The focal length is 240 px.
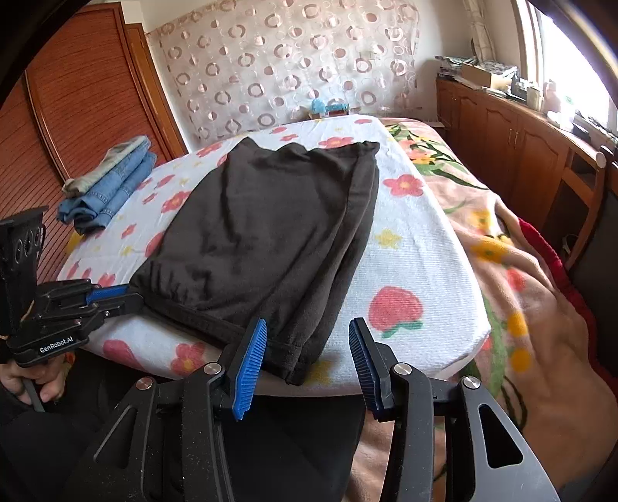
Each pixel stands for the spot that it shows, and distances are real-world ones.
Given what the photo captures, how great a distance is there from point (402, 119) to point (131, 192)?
1423 mm

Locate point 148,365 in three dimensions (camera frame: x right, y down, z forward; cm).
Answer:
(-11.5, 7.3, 13.8)

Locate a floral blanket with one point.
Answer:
(522, 290)

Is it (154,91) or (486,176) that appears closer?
(486,176)

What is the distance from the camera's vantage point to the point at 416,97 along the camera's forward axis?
1.49m

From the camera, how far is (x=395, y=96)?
1.52 m

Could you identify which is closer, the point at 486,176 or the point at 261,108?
the point at 486,176

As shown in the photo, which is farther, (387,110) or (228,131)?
(228,131)

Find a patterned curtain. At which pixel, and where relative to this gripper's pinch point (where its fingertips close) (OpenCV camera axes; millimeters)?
[290, 66], offset (-130, -1634, 1308)

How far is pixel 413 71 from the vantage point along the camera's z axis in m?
1.32

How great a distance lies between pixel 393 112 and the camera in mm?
1626

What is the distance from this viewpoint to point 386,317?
139 mm

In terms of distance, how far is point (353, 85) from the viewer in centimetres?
152.1

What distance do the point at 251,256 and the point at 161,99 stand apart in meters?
2.36

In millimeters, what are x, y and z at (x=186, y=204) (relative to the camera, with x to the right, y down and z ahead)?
(-134, -69, 242)

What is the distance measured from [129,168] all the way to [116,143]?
0.78 m

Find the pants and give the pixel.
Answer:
(270, 232)

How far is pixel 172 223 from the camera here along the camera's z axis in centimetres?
22.5

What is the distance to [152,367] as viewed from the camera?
5.41 inches

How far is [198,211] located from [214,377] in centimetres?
20.7
